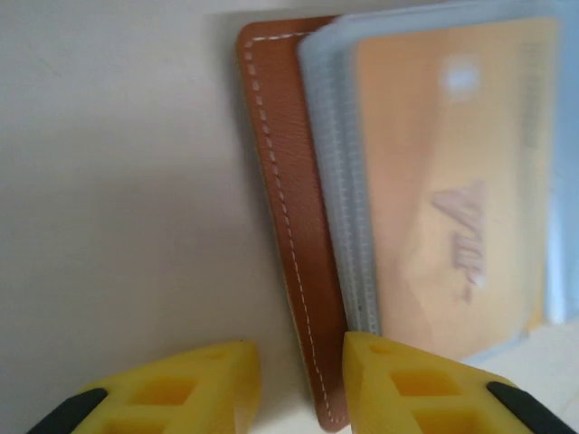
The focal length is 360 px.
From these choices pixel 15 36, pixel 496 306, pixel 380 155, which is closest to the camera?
pixel 15 36

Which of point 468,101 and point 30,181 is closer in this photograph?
point 30,181

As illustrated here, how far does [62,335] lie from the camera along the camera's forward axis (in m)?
0.075

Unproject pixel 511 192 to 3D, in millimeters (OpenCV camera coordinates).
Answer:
(64, -7, 102)

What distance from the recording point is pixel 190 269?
8.2cm

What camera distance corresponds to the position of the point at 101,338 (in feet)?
0.256

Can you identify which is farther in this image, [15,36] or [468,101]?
[468,101]

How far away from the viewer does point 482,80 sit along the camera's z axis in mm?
92

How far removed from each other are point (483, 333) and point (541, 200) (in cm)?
4.4

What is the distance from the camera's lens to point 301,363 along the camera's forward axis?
0.096m

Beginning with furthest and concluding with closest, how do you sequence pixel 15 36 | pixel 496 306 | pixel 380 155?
pixel 496 306 → pixel 380 155 → pixel 15 36

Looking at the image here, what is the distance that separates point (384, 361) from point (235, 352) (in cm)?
3.2

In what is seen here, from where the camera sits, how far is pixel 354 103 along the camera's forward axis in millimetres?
81

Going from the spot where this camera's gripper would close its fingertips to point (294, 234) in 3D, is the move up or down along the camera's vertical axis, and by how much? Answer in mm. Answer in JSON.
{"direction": "up", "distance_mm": 31}

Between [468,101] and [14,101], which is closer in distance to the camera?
[14,101]

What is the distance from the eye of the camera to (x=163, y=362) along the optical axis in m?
0.074

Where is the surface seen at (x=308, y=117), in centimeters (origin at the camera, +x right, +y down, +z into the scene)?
(0.4, -2.2, 8.1)

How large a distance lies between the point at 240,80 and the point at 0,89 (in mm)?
45

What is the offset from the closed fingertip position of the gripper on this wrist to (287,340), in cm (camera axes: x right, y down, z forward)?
(-0.2, -0.2, 0.0)

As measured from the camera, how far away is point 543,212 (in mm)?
109

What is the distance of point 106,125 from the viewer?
0.072 m

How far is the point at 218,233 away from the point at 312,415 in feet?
0.198

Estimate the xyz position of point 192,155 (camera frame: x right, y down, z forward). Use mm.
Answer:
(-22, -14, 78)

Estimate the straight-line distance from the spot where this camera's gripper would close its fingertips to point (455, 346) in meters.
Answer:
0.048

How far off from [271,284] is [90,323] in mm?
41

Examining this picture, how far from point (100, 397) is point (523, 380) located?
141 millimetres

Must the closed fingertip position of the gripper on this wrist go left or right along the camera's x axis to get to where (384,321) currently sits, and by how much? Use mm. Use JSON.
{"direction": "right", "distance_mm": 23}
